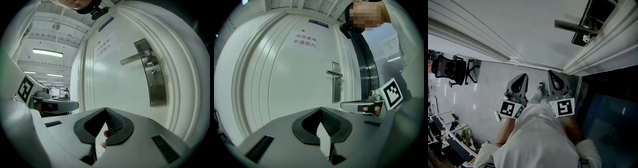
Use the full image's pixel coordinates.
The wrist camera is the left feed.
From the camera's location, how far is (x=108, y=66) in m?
0.36

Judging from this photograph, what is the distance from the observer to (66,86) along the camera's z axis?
178.51 inches

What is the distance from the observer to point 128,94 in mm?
240

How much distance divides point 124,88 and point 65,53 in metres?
2.66

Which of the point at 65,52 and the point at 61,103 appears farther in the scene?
the point at 65,52

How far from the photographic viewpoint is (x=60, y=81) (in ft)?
13.27

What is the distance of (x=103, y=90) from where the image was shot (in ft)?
1.26

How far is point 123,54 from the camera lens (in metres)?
0.27

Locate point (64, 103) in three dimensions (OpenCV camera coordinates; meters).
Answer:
(-0.113, 0.054, 0.111)

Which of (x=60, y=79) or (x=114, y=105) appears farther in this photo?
(x=60, y=79)

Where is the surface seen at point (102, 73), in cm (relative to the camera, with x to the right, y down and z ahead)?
(-2.7, -8.7, 40.8)

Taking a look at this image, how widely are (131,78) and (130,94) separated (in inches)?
3.28

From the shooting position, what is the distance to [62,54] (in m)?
1.57

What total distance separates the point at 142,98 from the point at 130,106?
2.87 inches

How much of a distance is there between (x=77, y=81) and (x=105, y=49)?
2.503ft

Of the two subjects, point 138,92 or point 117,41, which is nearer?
point 138,92

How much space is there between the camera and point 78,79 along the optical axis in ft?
2.56
